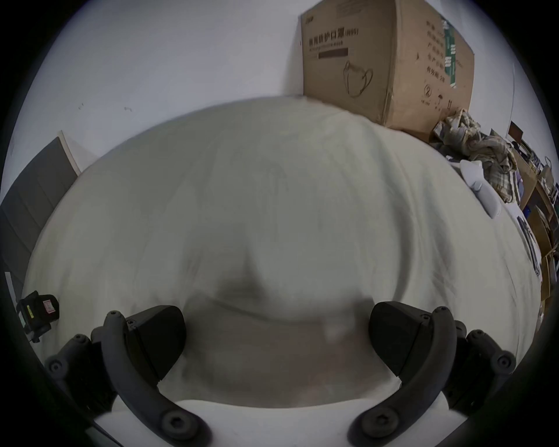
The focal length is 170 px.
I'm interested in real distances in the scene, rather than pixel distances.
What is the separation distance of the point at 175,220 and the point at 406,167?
0.30 m

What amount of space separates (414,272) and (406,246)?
2.4 cm

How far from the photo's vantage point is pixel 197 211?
143 millimetres

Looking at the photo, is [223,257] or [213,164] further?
[213,164]

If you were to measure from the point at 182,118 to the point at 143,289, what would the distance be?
24.80 inches

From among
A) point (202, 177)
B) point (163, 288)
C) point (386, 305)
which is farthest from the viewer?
point (202, 177)

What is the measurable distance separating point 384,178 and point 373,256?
0.363ft

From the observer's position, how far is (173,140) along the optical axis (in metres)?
0.30

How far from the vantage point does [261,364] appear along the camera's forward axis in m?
0.07

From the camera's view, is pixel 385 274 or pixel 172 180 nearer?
pixel 385 274

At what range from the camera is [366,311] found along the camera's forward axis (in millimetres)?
85

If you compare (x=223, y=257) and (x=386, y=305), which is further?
(x=223, y=257)

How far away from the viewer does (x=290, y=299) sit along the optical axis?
0.308ft

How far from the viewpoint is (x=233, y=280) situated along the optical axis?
0.10m

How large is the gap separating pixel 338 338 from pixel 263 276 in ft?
0.20

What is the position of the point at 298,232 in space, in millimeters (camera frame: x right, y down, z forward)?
(15, 6, 125)

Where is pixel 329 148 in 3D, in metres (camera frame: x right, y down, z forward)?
(0.071, -0.107, 0.212)

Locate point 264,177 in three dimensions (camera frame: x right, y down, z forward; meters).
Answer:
(-0.016, -0.049, 0.170)

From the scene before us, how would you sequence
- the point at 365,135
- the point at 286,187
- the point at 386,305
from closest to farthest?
the point at 386,305
the point at 286,187
the point at 365,135

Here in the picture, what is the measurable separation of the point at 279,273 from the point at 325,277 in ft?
0.10

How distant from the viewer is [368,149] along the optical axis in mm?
216

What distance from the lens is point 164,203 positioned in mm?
155

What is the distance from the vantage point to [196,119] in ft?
1.31
